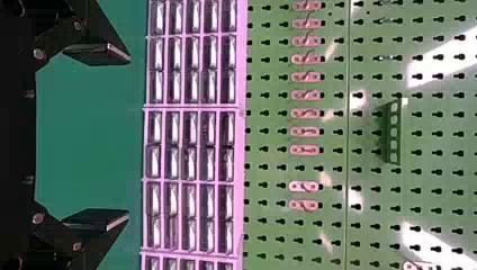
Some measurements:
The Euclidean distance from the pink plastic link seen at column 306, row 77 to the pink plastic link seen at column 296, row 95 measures 5.6 cm.
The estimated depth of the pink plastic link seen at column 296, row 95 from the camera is 67.0 cm.
